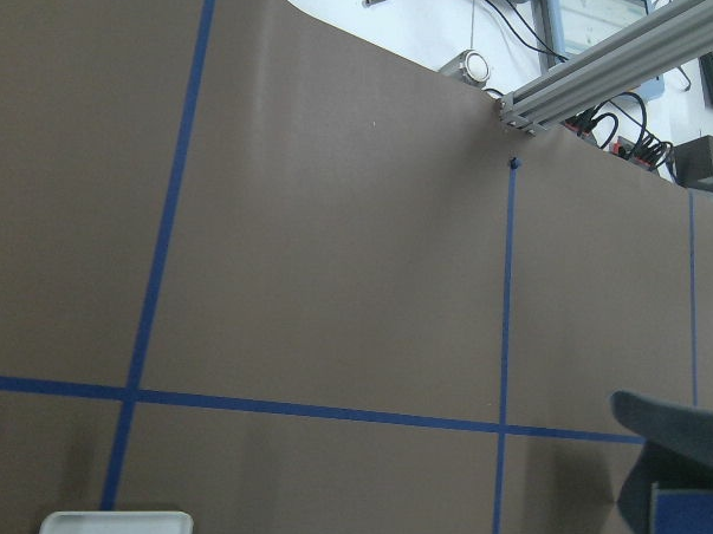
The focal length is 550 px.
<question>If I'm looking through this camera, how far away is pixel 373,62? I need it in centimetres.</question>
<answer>The image puts pixel 373,62 at a depth of 61.3 centimetres.</answer>
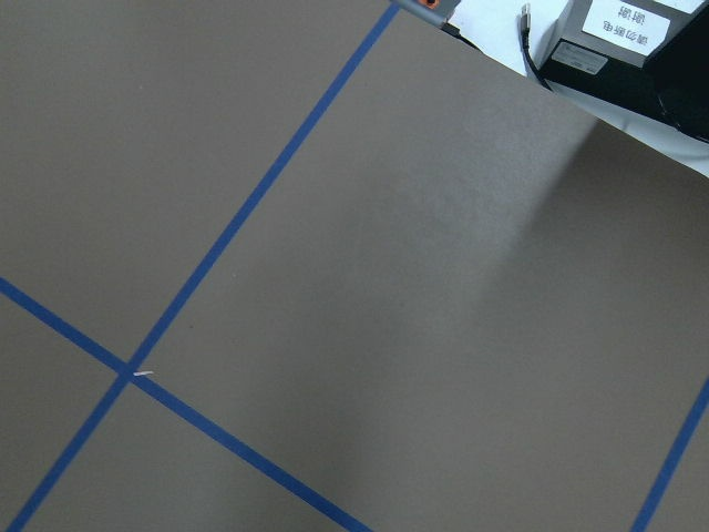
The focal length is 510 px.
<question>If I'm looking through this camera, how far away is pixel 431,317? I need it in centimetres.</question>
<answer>The image puts pixel 431,317 at a depth of 42.2 centimetres.</answer>
